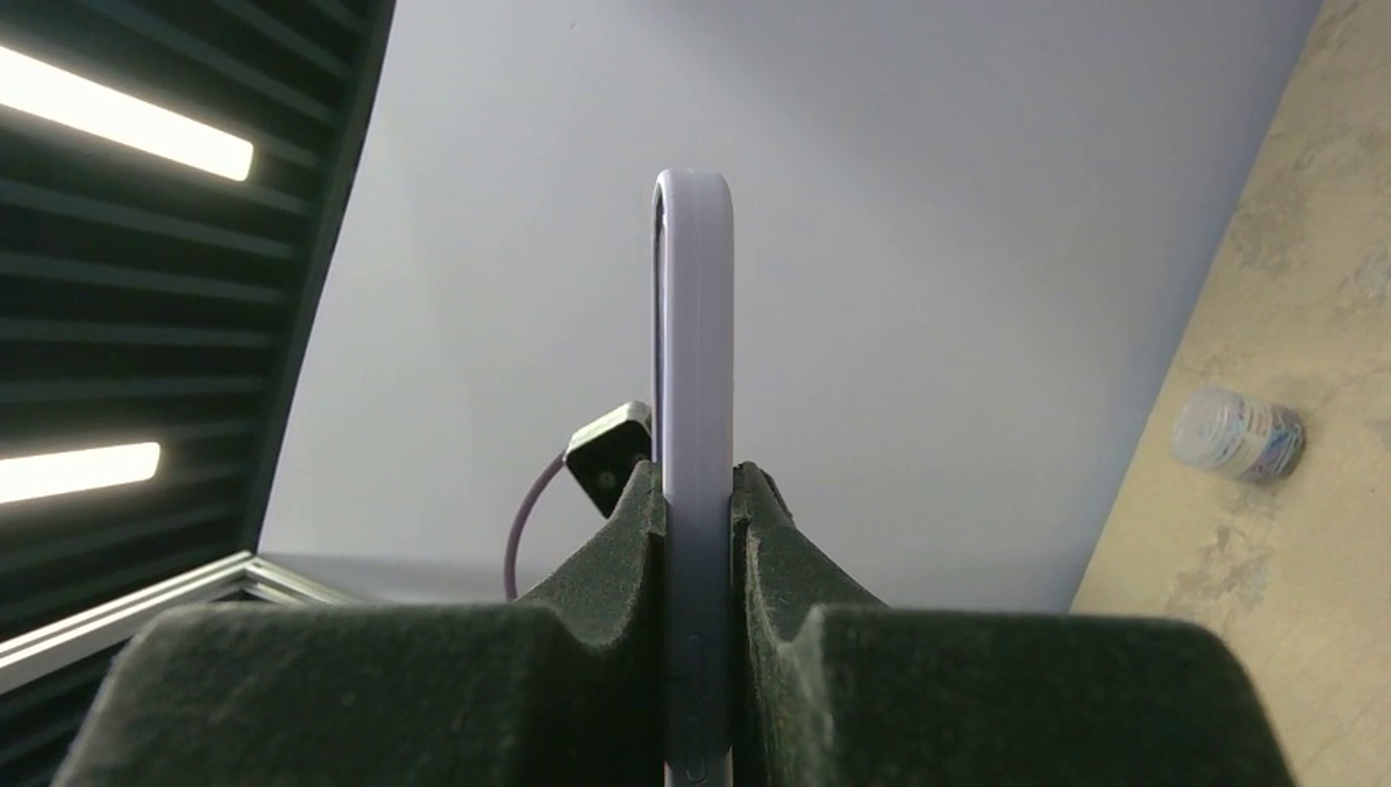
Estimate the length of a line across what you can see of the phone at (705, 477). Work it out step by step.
Actual size ≈ 1.1 cm
Edges: (661, 477), (732, 477)
Apparent size = 732 - 661 = 71 px
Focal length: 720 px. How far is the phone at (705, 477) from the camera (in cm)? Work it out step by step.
Depth = focal length · actual size / apparent size = 720 · 1.1 / 71 = 11.2 cm
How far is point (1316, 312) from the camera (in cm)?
48.7
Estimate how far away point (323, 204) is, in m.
2.52
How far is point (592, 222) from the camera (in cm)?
78.9
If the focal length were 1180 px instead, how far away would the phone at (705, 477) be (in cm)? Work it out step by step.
Depth = focal length · actual size / apparent size = 1180 · 1.1 / 71 = 18.3 cm
